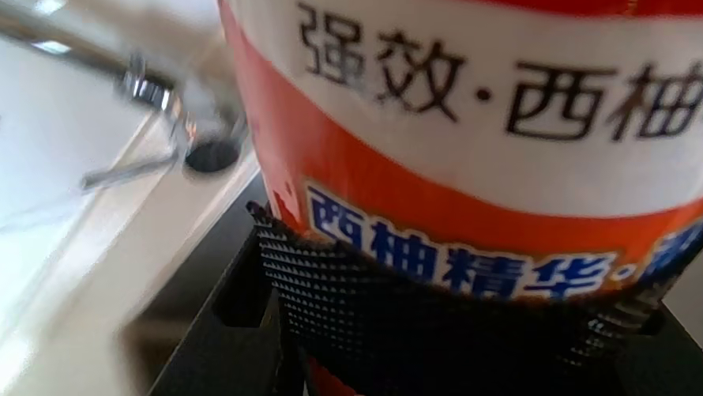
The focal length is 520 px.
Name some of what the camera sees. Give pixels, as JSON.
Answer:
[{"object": "detergent bottle", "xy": [522, 91]}]

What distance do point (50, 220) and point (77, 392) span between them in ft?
0.612

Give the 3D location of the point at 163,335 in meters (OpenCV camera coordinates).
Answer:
(-0.194, 0.142, 0.542)

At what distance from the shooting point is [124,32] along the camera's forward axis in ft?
1.375

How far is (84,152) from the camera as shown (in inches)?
19.86

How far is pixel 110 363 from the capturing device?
53.8 centimetres

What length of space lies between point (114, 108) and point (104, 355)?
258 mm

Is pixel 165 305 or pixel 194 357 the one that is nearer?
pixel 194 357

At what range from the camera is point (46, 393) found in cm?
59.7

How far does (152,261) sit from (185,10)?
256 millimetres

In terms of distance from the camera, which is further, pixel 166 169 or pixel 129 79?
pixel 166 169

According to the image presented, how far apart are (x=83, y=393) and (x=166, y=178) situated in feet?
0.795

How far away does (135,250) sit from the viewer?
56.6cm

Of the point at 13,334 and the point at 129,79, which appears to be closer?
the point at 129,79

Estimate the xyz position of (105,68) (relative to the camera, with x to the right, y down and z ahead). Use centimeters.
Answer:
(-18.0, -9.5, 38.7)

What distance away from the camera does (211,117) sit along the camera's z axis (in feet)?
1.364

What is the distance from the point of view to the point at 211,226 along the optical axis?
0.499 metres

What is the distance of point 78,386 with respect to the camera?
56.1 cm
